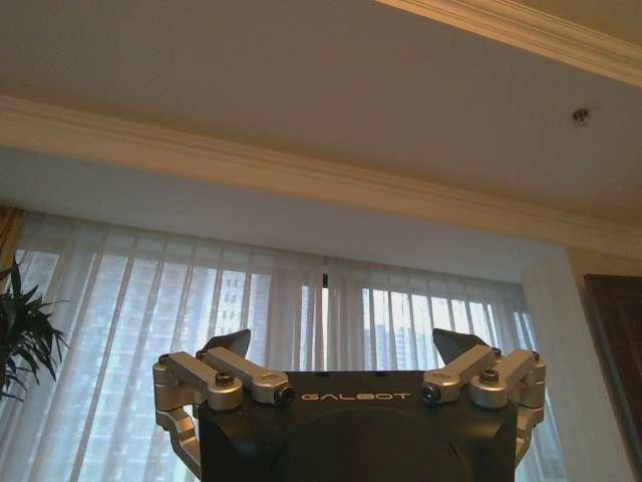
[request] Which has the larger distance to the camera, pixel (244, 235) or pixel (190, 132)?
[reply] pixel (244, 235)
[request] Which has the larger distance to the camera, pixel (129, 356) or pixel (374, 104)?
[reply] pixel (129, 356)
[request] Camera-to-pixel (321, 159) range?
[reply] 2.15 metres
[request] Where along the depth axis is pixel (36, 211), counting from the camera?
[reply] 2.46 metres
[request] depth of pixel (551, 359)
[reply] 2.43 metres
